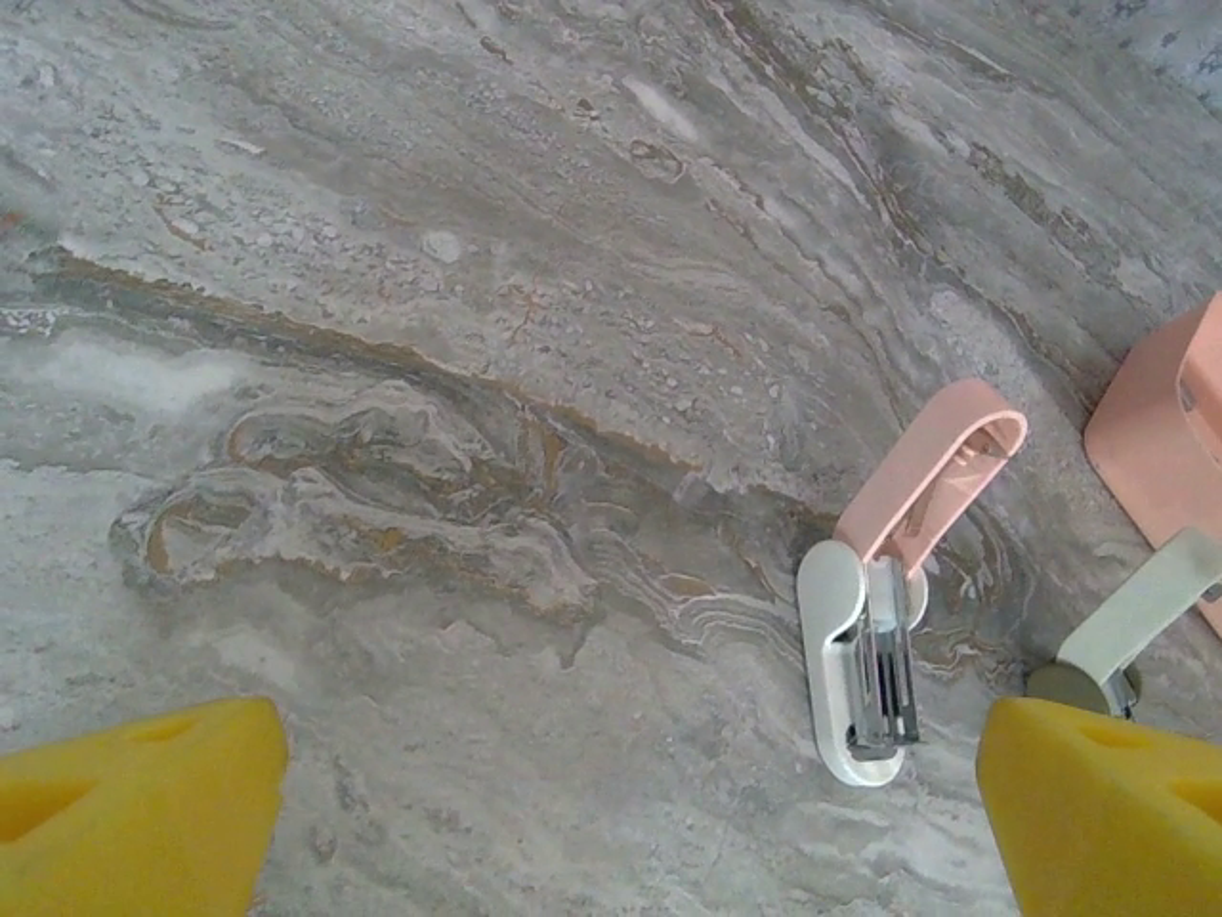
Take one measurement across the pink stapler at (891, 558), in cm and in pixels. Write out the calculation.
Physical size ≈ 10.5 cm
Edge pixels: (822, 756), (953, 385)
Apparent size = √((953 − 822)² + (756 − 385)²) = 393 px
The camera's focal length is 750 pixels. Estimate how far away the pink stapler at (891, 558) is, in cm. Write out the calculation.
Depth = focal length × physical size ÷ apparent size = 750 × 10.5 ÷ 393 = 20.0 cm
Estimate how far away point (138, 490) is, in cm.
15.0
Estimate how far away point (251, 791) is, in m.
0.09
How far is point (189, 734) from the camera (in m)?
0.08
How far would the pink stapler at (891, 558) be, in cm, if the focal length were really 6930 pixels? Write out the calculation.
Depth = focal length × physical size ÷ apparent size = 6930 × 10.5 ÷ 393 = 185.2 cm
